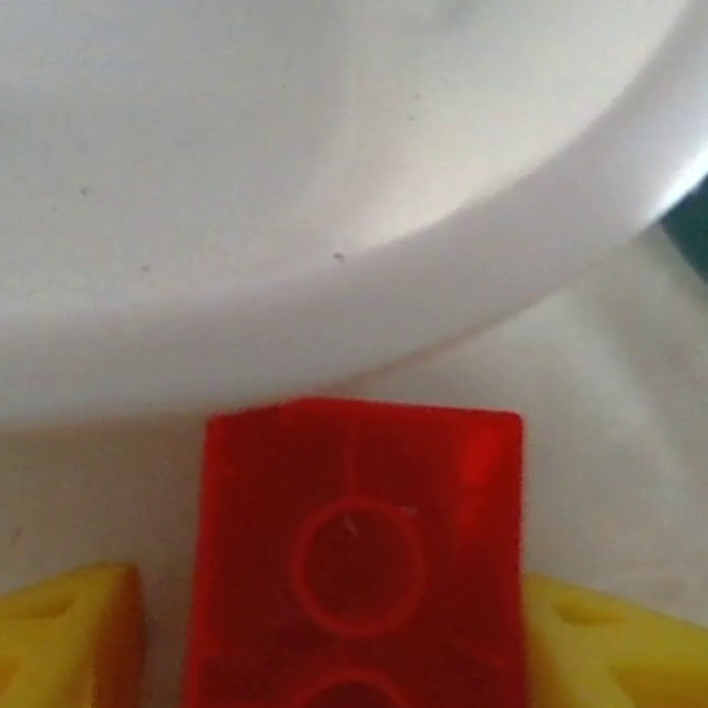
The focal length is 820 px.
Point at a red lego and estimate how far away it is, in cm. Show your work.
Pixel: (358, 671)
Edge pixels: (194, 603), (520, 603)
Size in the image = 520 − 194 = 326 px
Actual size ≈ 3.2 cm
Distance from the camera = focal length × actual size ÷ size in the image = 820 × 3.2 ÷ 326 = 8.0 cm
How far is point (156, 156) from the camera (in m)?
0.105
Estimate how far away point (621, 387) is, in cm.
10.9
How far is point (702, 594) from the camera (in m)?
0.104
